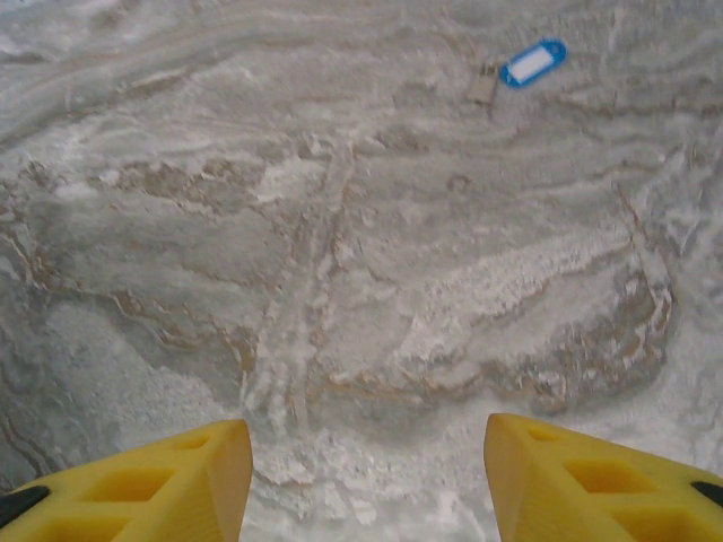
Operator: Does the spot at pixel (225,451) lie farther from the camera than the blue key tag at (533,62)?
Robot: No
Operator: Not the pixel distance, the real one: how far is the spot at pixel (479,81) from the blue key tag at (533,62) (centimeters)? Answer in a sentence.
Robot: The direct distance between the spot at pixel (479,81) and the blue key tag at (533,62) works out to 3.8 cm.
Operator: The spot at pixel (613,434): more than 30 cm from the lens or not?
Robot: No
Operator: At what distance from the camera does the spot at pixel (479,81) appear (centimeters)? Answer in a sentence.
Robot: The spot at pixel (479,81) appears at a camera distance of 30.7 cm.
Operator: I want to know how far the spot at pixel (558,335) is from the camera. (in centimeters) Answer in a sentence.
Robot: In camera coordinates, the spot at pixel (558,335) has a depth of 25.4 cm.
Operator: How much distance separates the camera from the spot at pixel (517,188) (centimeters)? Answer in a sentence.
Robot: The photo places the spot at pixel (517,188) at a depth of 28.2 cm.
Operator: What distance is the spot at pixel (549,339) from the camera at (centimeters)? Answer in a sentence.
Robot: The distance from the camera to the spot at pixel (549,339) is 25.4 cm.
